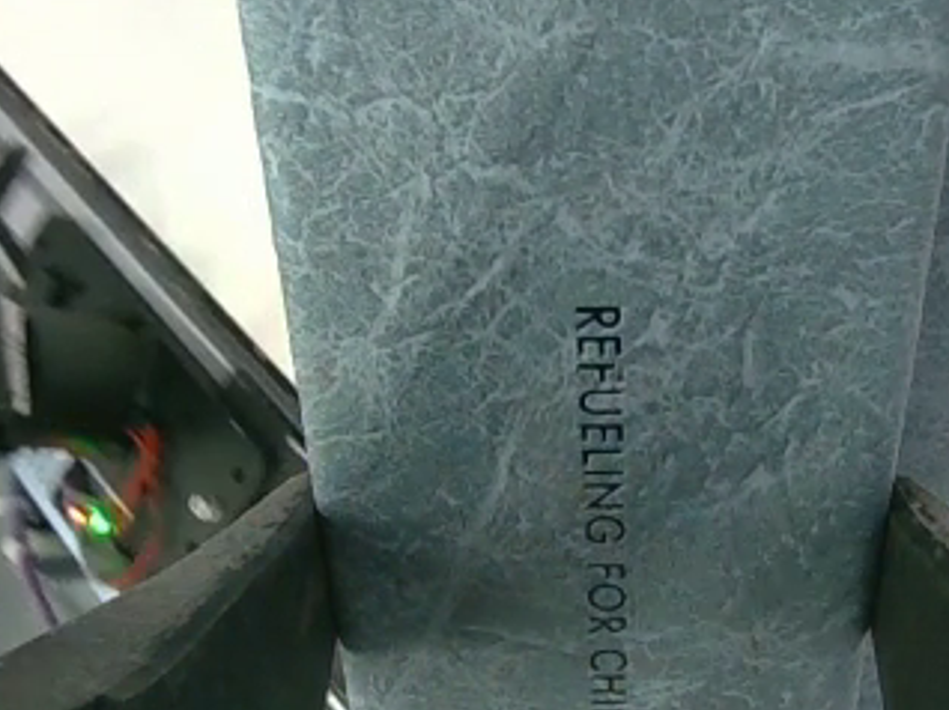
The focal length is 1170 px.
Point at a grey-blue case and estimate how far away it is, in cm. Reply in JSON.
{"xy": [607, 43], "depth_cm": 10.0}
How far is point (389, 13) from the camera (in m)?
0.100
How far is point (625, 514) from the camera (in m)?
0.124
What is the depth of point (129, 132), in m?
0.551
